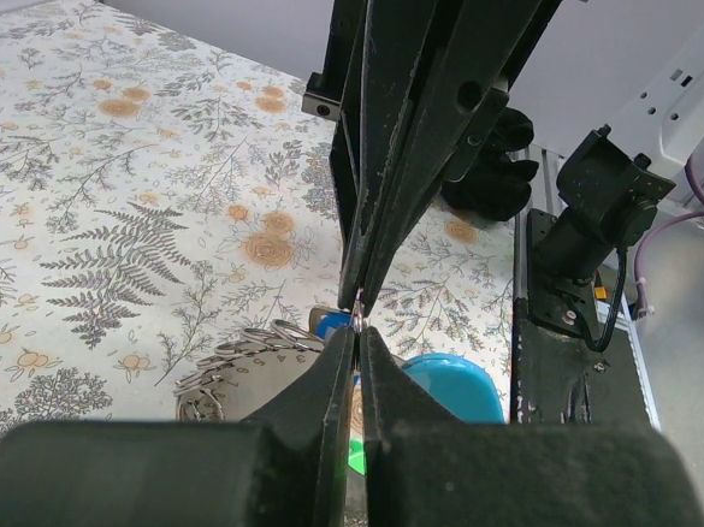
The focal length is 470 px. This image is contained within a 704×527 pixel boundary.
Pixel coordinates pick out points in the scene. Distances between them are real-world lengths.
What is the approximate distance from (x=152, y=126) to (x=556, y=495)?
0.564 metres

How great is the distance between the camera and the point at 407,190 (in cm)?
15.3

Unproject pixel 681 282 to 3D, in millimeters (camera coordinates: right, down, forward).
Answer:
(404, 23, 554)

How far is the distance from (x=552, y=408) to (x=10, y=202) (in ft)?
1.552

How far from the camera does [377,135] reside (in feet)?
0.488

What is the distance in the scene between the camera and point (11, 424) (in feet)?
0.878

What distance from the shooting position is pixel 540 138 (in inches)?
29.17

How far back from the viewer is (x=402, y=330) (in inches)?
15.48

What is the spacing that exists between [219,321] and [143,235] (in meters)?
0.111

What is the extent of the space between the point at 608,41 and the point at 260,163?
1.656 feet

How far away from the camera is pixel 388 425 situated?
7.3 centimetres

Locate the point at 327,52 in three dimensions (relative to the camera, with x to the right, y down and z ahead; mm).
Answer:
(-9, -84, 187)

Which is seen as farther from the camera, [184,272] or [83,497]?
[184,272]

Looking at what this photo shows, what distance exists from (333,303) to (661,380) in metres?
0.314

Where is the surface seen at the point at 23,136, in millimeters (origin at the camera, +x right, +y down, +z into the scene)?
(-313, -121, 454)

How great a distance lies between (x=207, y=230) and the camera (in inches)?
16.65

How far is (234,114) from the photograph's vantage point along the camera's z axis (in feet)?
1.902

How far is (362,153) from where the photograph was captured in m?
0.152

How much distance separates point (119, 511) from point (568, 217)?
1.626 ft

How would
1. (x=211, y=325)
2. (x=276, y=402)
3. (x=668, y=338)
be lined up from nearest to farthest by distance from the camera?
1. (x=276, y=402)
2. (x=211, y=325)
3. (x=668, y=338)

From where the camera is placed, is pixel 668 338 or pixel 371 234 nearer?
pixel 371 234

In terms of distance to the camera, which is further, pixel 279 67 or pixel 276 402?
pixel 279 67

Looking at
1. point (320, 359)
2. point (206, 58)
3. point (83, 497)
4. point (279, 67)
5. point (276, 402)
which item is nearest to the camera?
point (83, 497)
